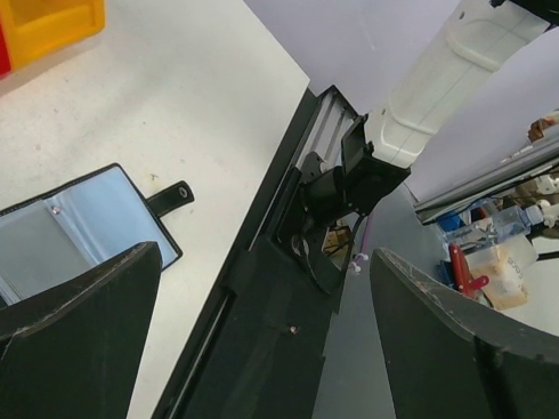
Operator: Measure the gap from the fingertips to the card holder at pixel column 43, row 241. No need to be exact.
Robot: roughly 23cm
